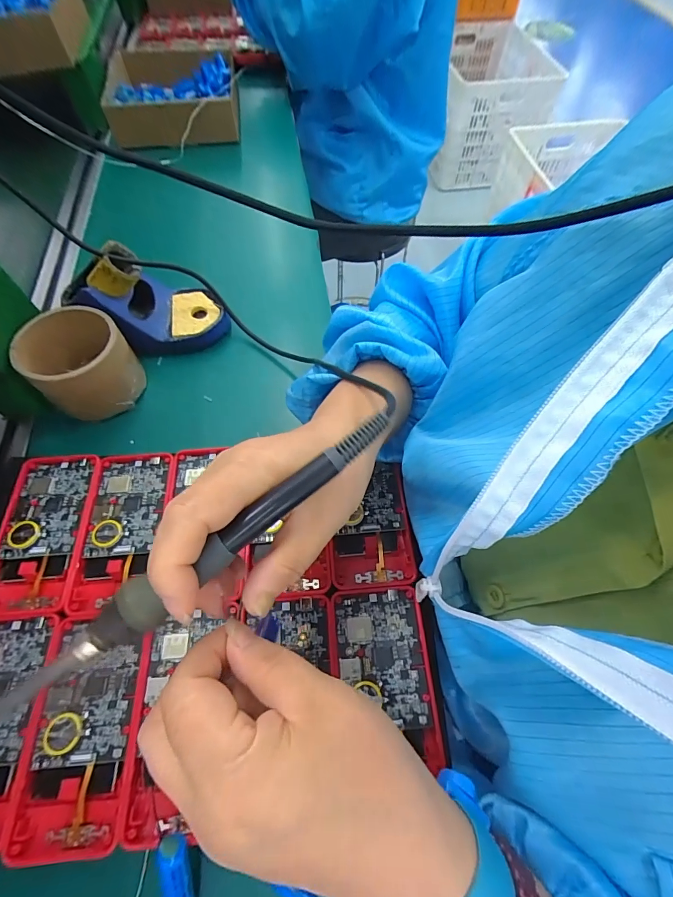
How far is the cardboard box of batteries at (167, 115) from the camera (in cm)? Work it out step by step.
Opposite edges: (102, 99), (238, 98)
True size ≈ 23.2 cm
Size in the image = sqrt((238 - 102)^2 + (99 - 98)^2) = 136 px
Focal length ≈ 380 px
Depth = focal length * true size / size in the image = 380 * 23.2 / 136 = 64.8 cm
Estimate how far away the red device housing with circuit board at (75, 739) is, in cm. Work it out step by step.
Opposite edges: (112, 652), (80, 861)
True size ≈ 13.3 cm
Size in the image = sqrt((112 - 80)^2 + (861 - 652)^2) = 211 px
Depth = focal length * true size / size in the image = 380 * 13.3 / 211 = 24.0 cm
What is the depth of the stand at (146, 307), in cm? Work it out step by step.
Opposite edges: (68, 286), (220, 341)
True size ≈ 16.1 cm
Size in the image = sqrt((220 - 68)^2 + (341 - 286)^2) = 162 px
Depth = focal length * true size / size in the image = 380 * 16.1 / 162 = 37.8 cm
